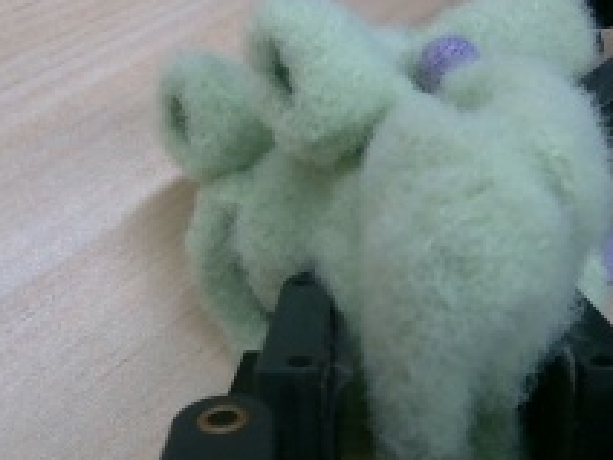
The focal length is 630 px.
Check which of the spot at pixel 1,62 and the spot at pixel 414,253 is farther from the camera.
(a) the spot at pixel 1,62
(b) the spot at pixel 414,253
a
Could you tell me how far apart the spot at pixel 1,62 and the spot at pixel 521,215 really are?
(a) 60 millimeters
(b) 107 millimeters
b
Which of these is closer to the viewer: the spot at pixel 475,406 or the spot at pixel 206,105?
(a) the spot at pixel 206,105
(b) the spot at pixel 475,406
b
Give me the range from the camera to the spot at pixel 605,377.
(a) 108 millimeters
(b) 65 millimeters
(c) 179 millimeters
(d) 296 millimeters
b
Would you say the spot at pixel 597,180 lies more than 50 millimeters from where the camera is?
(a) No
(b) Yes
b
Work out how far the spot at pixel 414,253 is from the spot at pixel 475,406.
20 millimeters
